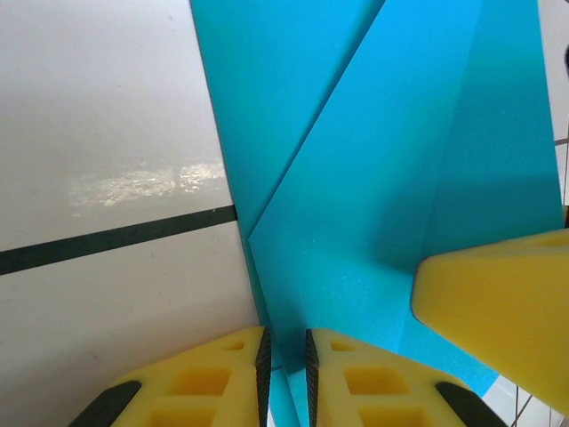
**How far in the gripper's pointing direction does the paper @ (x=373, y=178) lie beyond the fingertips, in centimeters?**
4.2 centimeters

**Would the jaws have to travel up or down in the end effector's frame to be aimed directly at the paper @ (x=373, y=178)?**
up

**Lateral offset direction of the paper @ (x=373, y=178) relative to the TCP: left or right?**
right

